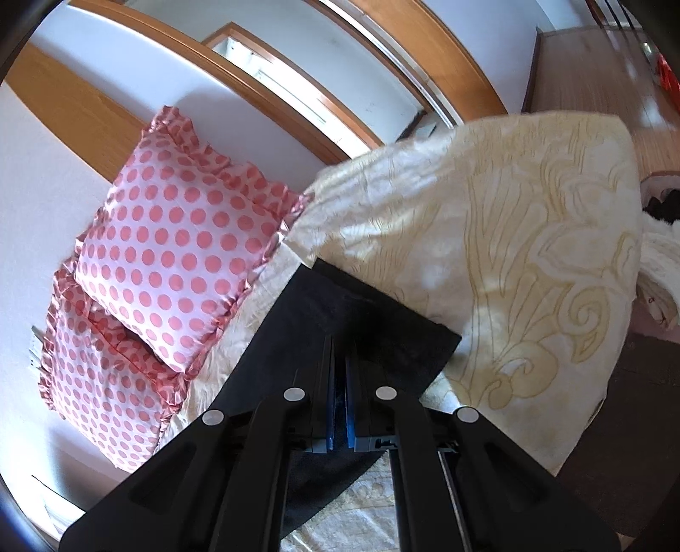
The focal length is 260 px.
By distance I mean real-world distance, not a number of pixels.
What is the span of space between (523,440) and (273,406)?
0.298 feet

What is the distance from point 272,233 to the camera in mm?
452

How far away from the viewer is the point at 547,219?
10.2 cm

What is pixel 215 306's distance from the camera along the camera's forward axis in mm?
424

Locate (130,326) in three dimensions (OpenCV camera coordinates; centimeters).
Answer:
(-42.8, 10.2, 40.3)

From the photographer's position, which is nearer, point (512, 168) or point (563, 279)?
point (563, 279)

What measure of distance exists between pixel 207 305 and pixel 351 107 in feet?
7.858

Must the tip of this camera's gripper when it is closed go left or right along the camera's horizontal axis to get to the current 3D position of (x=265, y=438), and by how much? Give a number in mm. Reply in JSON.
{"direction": "left", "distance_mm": 20}

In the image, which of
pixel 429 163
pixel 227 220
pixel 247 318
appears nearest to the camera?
pixel 429 163

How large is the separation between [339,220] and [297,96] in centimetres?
249.6

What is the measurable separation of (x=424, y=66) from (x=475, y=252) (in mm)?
1477

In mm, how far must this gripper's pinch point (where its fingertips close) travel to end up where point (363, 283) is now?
71

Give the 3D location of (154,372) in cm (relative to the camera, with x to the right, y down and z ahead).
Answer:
(-42.3, 21.9, 46.0)

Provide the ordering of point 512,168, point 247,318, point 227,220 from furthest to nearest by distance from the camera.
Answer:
point 227,220 > point 247,318 > point 512,168

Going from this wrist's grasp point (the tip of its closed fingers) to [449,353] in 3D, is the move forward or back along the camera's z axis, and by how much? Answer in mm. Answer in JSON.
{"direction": "back", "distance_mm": 19}

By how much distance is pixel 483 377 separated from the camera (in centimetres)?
9.3

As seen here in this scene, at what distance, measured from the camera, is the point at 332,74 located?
1.927 meters

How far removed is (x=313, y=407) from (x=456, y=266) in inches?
4.26

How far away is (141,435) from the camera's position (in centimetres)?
40.5

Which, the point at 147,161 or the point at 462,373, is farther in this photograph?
the point at 147,161

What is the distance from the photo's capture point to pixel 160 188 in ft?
1.215

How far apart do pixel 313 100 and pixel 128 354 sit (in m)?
2.493

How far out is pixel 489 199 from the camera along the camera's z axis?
0.141m

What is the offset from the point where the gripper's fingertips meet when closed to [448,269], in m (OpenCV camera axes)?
(0.061, -0.040, 0.012)

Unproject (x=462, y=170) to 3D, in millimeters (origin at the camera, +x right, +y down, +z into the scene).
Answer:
(95, -83, 176)

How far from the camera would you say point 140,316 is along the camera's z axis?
15.16 inches

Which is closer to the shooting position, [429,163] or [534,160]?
[534,160]
